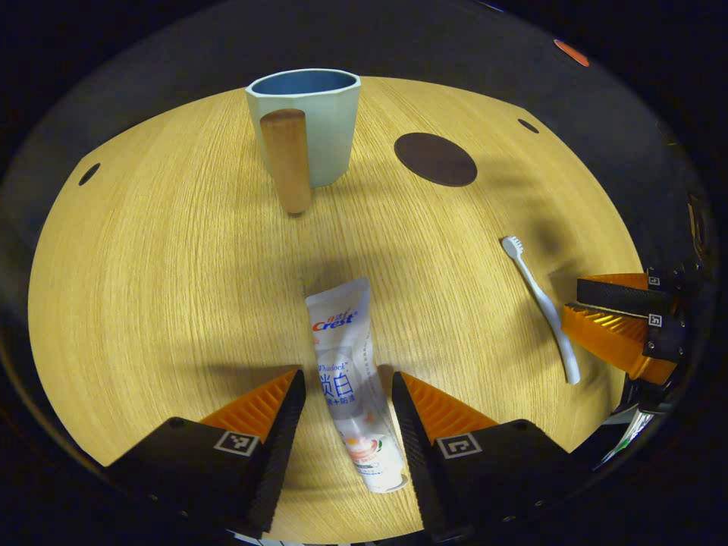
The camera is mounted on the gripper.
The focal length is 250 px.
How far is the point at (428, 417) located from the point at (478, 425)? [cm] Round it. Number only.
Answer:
2
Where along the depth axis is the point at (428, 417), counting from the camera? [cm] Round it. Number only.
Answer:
7
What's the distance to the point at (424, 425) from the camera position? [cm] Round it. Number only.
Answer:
7
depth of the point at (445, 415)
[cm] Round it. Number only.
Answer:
7
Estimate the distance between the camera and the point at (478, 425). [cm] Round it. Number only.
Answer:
6
